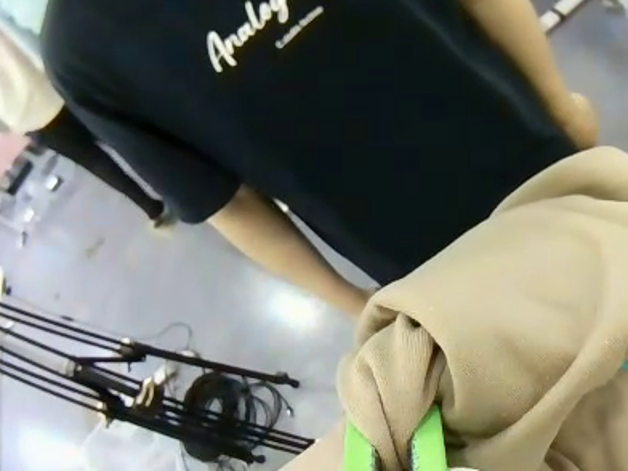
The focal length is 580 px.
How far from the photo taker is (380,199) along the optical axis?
2.041 feet

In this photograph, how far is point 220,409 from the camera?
7.091 ft

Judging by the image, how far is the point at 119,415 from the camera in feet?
4.715

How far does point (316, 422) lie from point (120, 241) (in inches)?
74.31

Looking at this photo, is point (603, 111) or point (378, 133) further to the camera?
point (603, 111)

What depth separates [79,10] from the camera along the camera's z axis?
1.446 ft

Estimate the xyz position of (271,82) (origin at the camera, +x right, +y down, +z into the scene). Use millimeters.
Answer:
(-38, -134, 501)

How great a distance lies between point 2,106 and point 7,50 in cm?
24.3

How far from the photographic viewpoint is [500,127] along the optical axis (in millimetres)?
611

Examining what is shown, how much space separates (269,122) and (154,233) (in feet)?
8.650

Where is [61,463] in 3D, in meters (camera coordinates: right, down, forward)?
(-1.377, 1.205, 2.777)

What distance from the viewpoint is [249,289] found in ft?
7.710

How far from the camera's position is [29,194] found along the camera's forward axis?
4330 mm

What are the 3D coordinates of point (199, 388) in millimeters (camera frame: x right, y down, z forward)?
(-469, 613, 2279)

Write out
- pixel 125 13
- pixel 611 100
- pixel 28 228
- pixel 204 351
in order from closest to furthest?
pixel 125 13 < pixel 611 100 < pixel 204 351 < pixel 28 228

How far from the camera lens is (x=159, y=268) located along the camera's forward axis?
2.859 meters

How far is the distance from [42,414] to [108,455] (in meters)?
1.010

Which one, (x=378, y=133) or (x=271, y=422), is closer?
(x=378, y=133)

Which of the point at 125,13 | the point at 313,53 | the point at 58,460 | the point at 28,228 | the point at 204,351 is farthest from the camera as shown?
the point at 28,228

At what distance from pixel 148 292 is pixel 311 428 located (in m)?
1.318

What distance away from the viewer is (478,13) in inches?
23.04

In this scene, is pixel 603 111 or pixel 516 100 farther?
pixel 603 111

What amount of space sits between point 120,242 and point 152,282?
0.548 m
